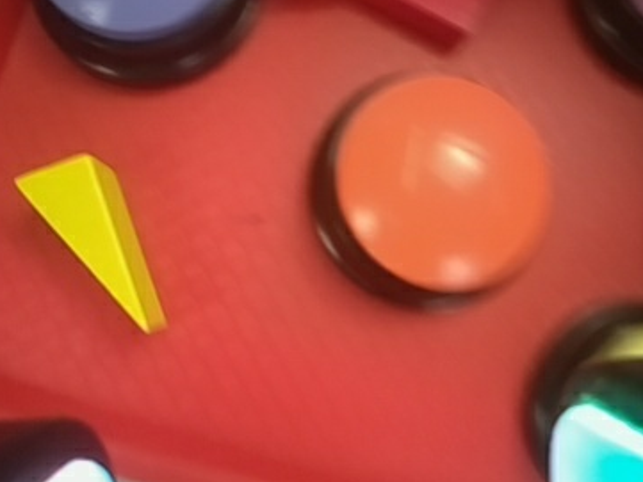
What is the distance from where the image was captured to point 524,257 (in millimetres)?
199

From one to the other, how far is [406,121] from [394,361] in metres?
0.090

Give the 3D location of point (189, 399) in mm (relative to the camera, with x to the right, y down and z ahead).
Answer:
(-49, 58, 216)

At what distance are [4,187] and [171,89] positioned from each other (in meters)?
0.072

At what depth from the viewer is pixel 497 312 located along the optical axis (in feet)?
0.743

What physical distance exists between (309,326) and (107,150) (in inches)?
3.96

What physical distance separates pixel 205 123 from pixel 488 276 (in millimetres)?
119

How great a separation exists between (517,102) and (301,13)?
0.094 metres

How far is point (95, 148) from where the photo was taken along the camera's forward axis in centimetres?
22.2

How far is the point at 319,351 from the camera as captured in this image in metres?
0.221

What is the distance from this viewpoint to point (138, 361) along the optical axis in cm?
21.6

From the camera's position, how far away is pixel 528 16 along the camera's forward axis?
0.782 ft

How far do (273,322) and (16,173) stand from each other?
0.363 feet

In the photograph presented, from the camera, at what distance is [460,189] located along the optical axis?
19.8cm

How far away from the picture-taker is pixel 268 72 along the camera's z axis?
228 millimetres

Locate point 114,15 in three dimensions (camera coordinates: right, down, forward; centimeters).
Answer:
(-7.2, -7.8, 20.3)

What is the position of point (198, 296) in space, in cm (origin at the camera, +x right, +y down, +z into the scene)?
(-4.6, 2.0, 22.0)

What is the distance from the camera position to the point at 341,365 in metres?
0.221
